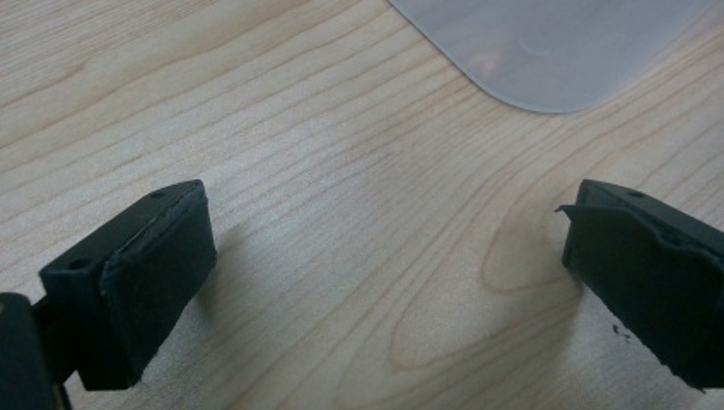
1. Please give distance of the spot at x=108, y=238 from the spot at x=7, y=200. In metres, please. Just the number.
0.073
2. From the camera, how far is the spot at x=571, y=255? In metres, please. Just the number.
0.096
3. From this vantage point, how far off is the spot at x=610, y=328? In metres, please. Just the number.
0.095
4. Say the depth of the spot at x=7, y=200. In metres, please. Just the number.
0.106
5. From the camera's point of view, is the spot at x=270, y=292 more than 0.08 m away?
Yes.
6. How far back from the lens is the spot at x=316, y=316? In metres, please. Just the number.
0.095
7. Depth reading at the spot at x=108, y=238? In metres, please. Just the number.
0.063
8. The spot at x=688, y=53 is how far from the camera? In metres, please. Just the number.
0.128
